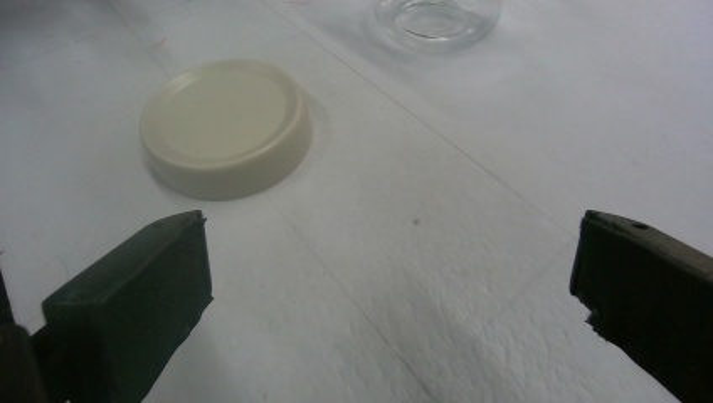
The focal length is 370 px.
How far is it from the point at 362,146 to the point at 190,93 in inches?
3.68

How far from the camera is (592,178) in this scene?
0.179m

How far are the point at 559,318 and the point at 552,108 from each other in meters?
0.123

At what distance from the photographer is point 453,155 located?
7.42 inches

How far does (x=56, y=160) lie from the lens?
190mm

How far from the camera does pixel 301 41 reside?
247mm

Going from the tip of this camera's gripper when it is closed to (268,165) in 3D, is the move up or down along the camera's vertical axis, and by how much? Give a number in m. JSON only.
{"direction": "up", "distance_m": 0.023}

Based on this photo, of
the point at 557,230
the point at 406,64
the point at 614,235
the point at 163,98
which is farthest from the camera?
the point at 406,64

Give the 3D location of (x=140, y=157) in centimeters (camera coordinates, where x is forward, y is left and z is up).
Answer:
(19.1, 11.3, 2.3)

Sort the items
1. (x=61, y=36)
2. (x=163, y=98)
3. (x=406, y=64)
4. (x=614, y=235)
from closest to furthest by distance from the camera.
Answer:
1. (x=614, y=235)
2. (x=163, y=98)
3. (x=406, y=64)
4. (x=61, y=36)

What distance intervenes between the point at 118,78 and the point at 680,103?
1.103ft

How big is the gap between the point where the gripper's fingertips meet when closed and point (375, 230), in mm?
53

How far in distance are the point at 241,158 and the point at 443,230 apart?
0.095 m

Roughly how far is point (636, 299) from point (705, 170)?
0.549 feet

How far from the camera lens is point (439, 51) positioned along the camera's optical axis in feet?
0.783

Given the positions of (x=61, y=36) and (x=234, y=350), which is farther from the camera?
(x=61, y=36)

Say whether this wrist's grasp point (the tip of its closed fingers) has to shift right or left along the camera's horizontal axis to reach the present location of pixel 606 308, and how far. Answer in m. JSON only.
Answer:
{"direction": "right", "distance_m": 0.044}

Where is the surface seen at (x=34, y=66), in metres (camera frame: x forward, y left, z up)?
(0.234, 0.207, 0.087)

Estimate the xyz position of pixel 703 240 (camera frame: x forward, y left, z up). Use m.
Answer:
(0.159, -0.153, -0.018)

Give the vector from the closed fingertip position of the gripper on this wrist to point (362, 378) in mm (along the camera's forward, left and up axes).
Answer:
(19, 6, -58)

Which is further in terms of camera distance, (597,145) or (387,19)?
(387,19)

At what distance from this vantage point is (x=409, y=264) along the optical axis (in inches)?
6.12

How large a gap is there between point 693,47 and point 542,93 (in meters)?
0.118

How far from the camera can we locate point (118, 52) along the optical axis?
0.242 metres

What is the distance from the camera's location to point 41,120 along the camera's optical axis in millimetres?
207

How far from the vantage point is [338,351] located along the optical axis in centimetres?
13.6
